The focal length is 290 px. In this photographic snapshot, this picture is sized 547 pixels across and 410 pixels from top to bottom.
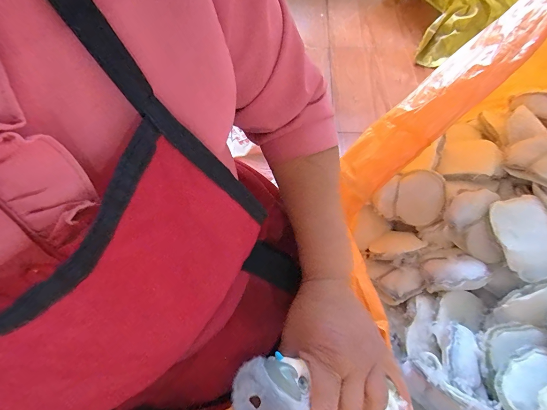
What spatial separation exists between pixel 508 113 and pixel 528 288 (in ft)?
1.557

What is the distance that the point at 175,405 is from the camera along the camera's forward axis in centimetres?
28.6

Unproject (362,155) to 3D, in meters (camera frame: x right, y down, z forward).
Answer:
(0.200, -0.111, 0.652)

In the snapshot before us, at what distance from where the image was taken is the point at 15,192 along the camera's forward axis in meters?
0.122

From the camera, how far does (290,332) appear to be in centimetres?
29.0

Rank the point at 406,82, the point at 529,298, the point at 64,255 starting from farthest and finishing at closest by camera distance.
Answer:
the point at 406,82 → the point at 529,298 → the point at 64,255

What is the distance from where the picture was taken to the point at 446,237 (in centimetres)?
68.7

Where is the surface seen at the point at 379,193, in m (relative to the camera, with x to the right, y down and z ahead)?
(0.288, -0.032, 0.790)

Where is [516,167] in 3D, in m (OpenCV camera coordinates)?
(0.548, -0.085, 0.657)

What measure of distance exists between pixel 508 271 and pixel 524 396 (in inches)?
8.92

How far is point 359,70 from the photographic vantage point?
1348mm

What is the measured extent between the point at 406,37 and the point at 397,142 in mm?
1148

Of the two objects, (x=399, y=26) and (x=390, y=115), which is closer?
(x=390, y=115)

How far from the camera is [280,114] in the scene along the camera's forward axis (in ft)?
0.916

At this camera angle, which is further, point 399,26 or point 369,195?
point 399,26

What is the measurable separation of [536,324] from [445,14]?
132.9cm

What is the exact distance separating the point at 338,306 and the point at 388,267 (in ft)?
1.635

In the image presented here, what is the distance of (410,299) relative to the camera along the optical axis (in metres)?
0.659

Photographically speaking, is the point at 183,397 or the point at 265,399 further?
the point at 183,397

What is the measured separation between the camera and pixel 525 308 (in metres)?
0.547

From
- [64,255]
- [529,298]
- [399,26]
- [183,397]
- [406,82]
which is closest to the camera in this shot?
[64,255]

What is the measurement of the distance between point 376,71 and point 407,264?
1.004 metres

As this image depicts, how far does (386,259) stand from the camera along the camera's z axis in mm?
722
